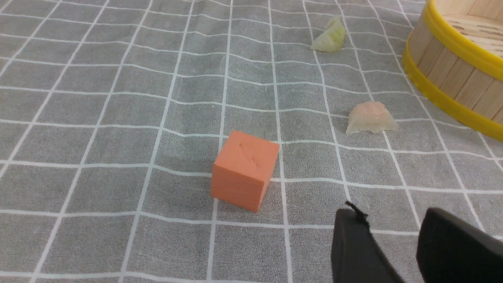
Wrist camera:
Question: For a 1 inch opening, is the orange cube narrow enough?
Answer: No

